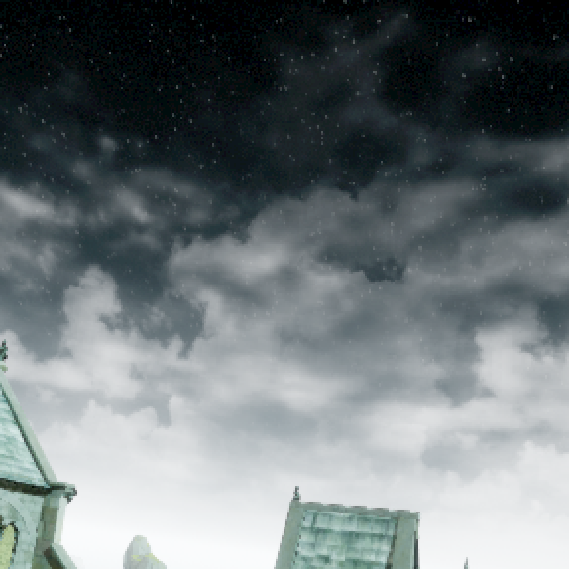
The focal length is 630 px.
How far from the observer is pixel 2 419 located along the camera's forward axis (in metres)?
25.8

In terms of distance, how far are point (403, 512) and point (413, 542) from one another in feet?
4.53

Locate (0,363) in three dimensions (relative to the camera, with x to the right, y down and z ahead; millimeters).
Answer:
(-13883, 3952, 29113)

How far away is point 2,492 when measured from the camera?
22393mm

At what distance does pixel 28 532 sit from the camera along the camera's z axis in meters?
23.4

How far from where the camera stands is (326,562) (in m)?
26.0

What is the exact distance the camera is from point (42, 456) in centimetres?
2572

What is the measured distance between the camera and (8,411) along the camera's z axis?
26717 mm

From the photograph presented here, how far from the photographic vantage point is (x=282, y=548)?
26.7m

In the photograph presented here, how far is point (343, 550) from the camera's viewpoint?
26.2 metres

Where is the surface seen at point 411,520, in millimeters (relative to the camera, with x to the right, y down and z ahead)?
(5275, 10153, 26525)

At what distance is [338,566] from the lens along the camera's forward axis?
25710 mm

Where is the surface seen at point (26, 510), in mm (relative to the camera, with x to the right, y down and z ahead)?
(-10539, 9303, 23498)
